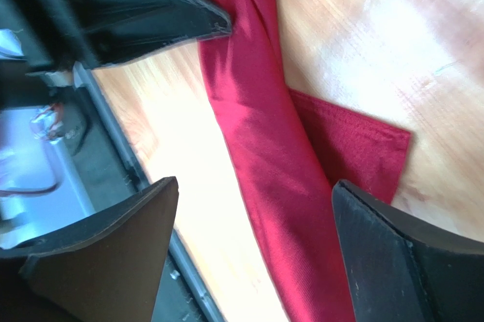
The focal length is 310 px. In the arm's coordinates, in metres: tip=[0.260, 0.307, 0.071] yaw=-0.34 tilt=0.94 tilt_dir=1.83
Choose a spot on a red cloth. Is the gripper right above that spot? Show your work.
Red cloth: at (302, 142)
Where the gripper would land: (280, 176)
Error right in the image ≈ 0.009 m
Error up in the image ≈ 0.018 m
Image right, in the arm's axes = (cos(yaw), sin(yaw)) = (cos(-0.34), sin(-0.34)) = (0.943, -0.333)
Image up, in the arm's axes = (-sin(yaw), cos(yaw)) = (0.333, 0.943)
Move = error right × image right + error up × image up = 0.009 × (0.943, -0.333) + 0.018 × (0.333, 0.943) = (0.014, 0.014) m
New position = tip + move = (0.260, 0.307) + (0.014, 0.014) = (0.274, 0.321) m
Distance to move = √(0.014² + 0.014²) = 0.01980 m
Lined up (within 0.02 m)? 0.01980 < 0.02, so yes
